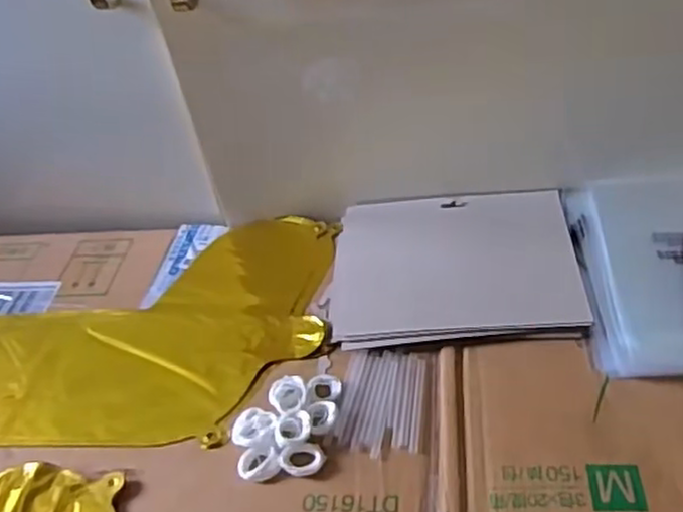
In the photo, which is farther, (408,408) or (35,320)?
(35,320)

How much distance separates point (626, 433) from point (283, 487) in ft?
0.776

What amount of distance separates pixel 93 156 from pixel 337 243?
674mm

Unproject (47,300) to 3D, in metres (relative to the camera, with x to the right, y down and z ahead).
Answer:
(-0.268, 0.040, 0.678)

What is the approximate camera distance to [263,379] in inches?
22.13

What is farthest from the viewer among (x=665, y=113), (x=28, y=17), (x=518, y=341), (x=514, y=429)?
(x=28, y=17)

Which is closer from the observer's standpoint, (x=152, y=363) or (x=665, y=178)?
(x=152, y=363)

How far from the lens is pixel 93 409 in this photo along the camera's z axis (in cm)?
56.4

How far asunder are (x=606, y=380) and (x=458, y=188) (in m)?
0.255

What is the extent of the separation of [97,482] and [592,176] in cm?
50.2

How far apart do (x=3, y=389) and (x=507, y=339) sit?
15.98 inches

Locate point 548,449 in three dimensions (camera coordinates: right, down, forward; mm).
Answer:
(141, 131, 483)

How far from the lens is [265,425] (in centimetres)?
51.6

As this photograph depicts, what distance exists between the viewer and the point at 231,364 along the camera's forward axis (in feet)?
1.885

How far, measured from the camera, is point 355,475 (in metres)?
0.493

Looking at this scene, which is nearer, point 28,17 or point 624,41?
point 624,41

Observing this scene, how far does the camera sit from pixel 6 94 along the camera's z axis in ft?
3.540

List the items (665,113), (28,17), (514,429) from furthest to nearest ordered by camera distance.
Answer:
1. (28,17)
2. (665,113)
3. (514,429)

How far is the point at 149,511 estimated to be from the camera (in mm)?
496

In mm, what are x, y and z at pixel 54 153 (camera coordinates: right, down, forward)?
(-445, -160, 1145)

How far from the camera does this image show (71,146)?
1.170 meters

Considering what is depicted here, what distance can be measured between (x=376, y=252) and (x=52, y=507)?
327 mm

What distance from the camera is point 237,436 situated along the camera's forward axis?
1.698 feet
